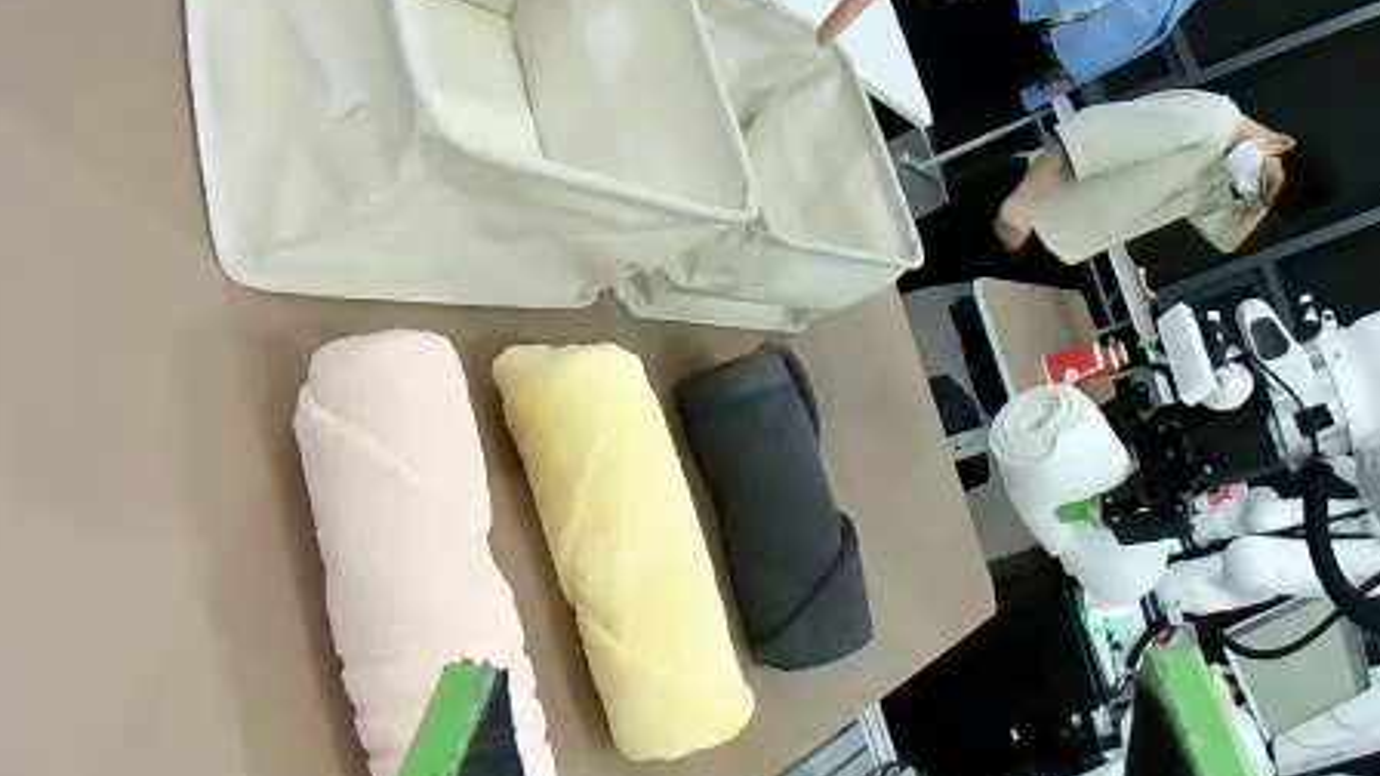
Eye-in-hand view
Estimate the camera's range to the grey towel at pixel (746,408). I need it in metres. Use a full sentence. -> Relative to the camera, the grey towel at pixel (746,408) sits at a depth of 0.708 metres.
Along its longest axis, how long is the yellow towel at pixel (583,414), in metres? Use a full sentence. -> The overall length of the yellow towel at pixel (583,414) works out to 0.212 metres.
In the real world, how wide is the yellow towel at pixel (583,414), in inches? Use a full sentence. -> The span of the yellow towel at pixel (583,414) from edge to edge is 3.1 inches.
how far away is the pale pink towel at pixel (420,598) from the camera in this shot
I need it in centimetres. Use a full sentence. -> The depth of the pale pink towel at pixel (420,598) is 40.8 centimetres.
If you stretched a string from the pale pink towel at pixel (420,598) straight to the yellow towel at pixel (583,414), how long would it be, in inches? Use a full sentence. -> The direct distance between the pale pink towel at pixel (420,598) and the yellow towel at pixel (583,414) works out to 6.3 inches.
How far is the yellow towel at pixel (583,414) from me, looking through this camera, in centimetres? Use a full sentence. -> Along the camera's viewing axis, the yellow towel at pixel (583,414) is 54.9 centimetres out.
